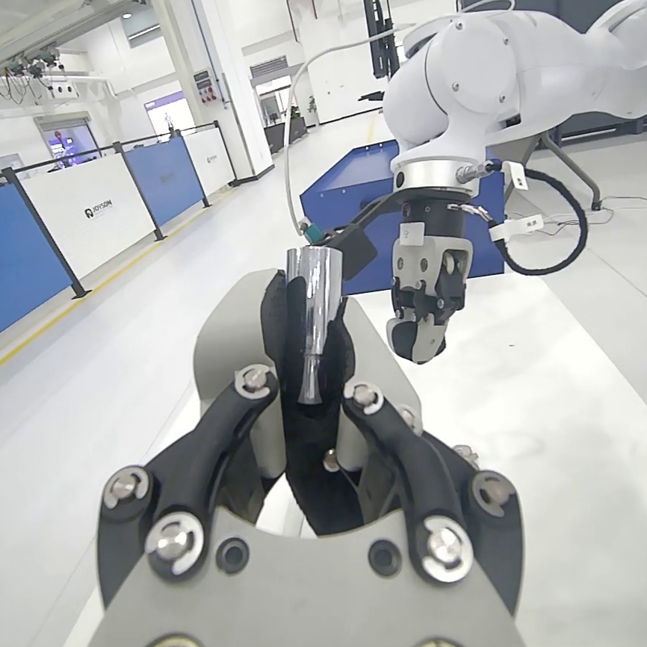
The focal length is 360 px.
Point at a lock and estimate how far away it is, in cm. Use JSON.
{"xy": [316, 277], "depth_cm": 11.7}
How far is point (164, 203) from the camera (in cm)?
474.1
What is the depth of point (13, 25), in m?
4.55
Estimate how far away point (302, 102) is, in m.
7.10
